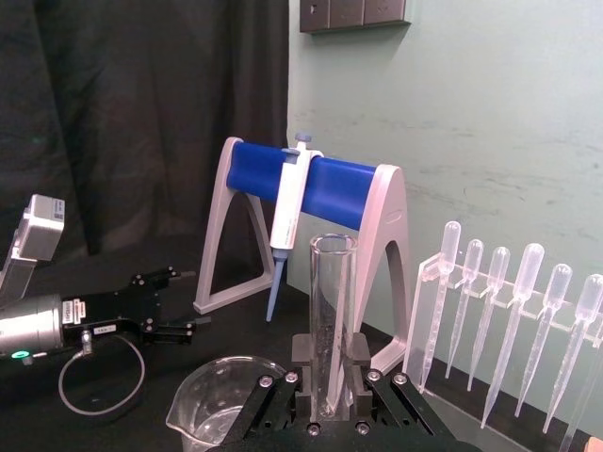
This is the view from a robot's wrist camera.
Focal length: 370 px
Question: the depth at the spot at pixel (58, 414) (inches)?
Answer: Approximately 16.1 inches

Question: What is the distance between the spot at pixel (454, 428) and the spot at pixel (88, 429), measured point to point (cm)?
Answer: Approximately 39.4 centimeters

